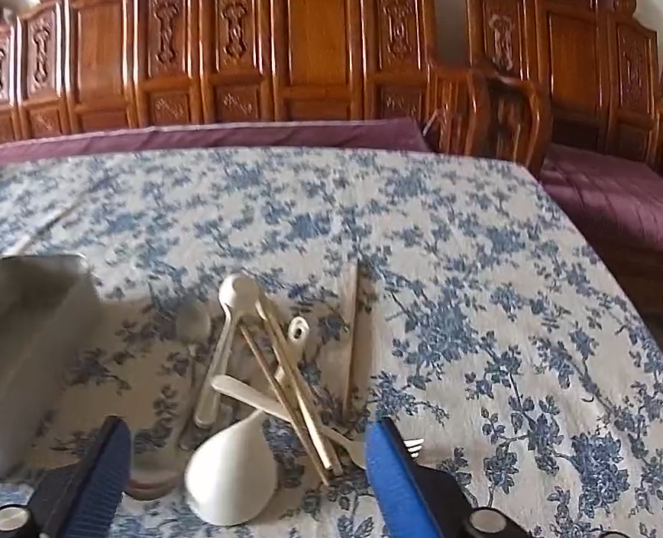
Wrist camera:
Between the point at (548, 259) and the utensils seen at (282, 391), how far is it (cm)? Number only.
35.0

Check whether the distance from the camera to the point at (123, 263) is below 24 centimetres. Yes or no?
no

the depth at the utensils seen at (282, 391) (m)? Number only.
0.313

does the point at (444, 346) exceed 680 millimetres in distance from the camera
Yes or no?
no

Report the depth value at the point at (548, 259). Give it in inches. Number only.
19.6

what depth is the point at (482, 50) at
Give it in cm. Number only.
126.9

